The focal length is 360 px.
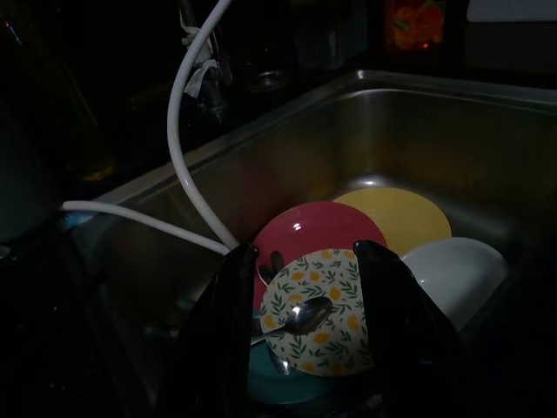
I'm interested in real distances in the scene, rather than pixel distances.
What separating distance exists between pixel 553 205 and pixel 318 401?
0.39 m

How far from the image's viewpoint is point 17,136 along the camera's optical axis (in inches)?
13.81

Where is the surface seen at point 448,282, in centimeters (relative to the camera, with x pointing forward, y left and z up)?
(45.0, -22.1, -9.7)

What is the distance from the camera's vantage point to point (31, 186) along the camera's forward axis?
14.23 inches

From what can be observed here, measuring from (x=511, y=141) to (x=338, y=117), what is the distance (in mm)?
250

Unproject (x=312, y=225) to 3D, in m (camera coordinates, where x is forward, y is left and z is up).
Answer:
(0.574, -0.057, -0.029)

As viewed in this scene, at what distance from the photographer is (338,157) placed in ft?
2.05

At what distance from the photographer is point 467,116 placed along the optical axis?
49.7 cm

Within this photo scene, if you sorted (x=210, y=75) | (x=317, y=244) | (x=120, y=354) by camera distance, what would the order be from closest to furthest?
1. (x=120, y=354)
2. (x=210, y=75)
3. (x=317, y=244)

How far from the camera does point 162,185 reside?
1.505 feet

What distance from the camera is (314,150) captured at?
0.59m

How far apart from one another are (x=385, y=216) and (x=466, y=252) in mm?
170

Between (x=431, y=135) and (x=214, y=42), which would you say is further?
(x=431, y=135)

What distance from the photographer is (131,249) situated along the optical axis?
41.4cm

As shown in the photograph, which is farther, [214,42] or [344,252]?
[344,252]

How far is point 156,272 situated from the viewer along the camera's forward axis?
0.45 m

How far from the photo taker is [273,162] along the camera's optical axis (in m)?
0.55

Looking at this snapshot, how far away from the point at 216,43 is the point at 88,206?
25.4 cm

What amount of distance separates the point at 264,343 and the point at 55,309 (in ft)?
0.81

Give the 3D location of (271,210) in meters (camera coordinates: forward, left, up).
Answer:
(0.587, 0.008, -0.006)

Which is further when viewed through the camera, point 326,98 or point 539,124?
point 326,98

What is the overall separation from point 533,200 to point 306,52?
415 millimetres

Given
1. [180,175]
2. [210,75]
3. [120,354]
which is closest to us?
[120,354]
